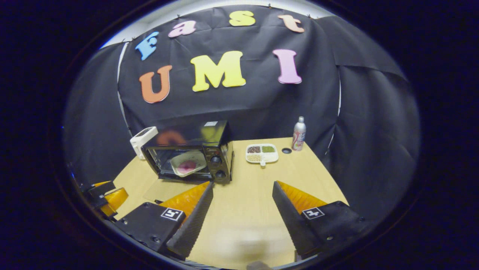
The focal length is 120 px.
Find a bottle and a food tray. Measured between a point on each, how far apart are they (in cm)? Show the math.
Bottle: at (300, 126), depth ~ 53.8 cm
Food tray: at (260, 156), depth ~ 56.2 cm
Difference in the image plane ~ 26.1 cm
Depth difference = 56.2 - 53.8 = 2.4 cm
Total distance = sqrt(difference in the image plane**2 + depth difference**2) = sqrt(26.1**2 + 2.4**2) = 26.2 cm
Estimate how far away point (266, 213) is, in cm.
29.3
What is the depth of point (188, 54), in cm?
54.0
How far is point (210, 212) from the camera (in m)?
0.312
